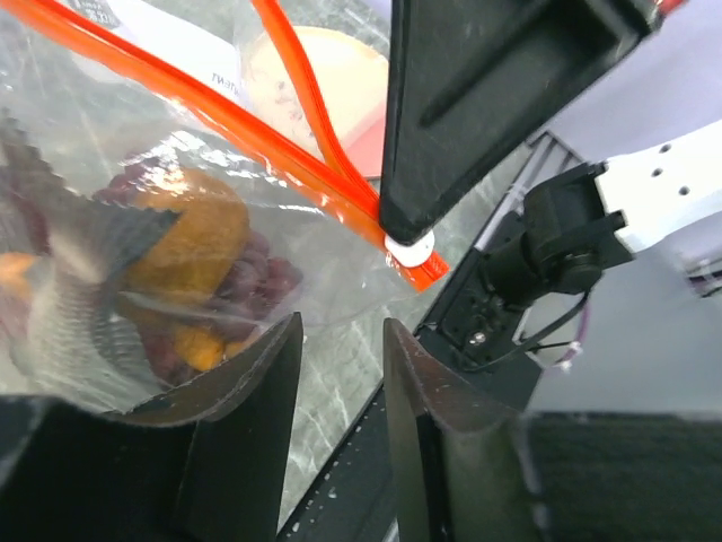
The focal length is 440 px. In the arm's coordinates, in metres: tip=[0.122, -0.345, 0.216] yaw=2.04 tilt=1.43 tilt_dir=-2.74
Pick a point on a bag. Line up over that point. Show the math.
Bag: pixel (192, 234)
Where the gripper would land: (236, 429)
Gap right in the picture ≈ -0.053 m
Gap up in the picture ≈ 0.022 m
Picture right, in the arm's axes = (cos(yaw), sin(yaw)) = (cos(2.04), sin(2.04)) = (-0.452, 0.892)
Picture up, in the arm's axes = (-sin(yaw), cos(yaw)) = (-0.892, -0.452)
Move = gap right × picture right + gap up × picture up = -0.053 × (-0.452, 0.892) + 0.022 × (-0.892, -0.452) = (0.004, -0.057) m
Target = tip + move = (0.122, -0.345) + (0.004, -0.057) = (0.126, -0.402) m
Distance to move = √(0.004² + (-0.057)²) = 0.057 m
Lined up already (within 0.02 m)? 0.057 ≥ 0.02, so no
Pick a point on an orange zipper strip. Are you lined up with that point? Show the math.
Orange zipper strip: pixel (79, 34)
Where the gripper would land: (236, 429)
Gap right in the picture ≈ -0.092 m
Gap up in the picture ≈ 0.053 m
Picture right, in the arm's axes = (cos(yaw), sin(yaw)) = (cos(2.04), sin(2.04)) = (-0.452, 0.892)
Picture up, in the arm's axes = (-sin(yaw), cos(yaw)) = (-0.892, -0.452)
Move = gap right × picture right + gap up × picture up = -0.092 × (-0.452, 0.892) + 0.053 × (-0.892, -0.452) = (-0.006, -0.106) m
Target = tip + move = (0.122, -0.345) + (-0.006, -0.106) = (0.116, -0.451) m
Distance to move = √((-0.006)² + (-0.106)²) = 0.106 m
Lined up (within 0.02 m)? 0.106 ≥ 0.02, so no
